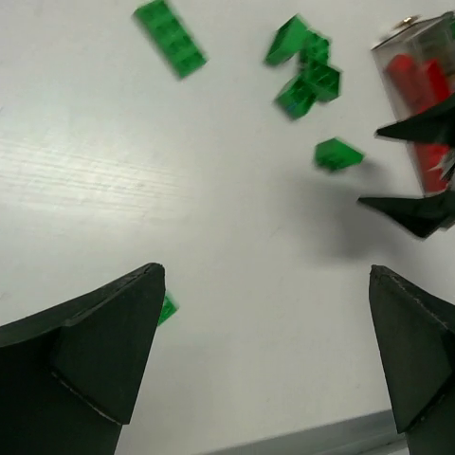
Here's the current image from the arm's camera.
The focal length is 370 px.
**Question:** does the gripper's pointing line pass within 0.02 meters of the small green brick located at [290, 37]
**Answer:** no

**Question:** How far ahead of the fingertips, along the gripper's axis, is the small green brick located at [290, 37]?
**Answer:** 0.307 meters

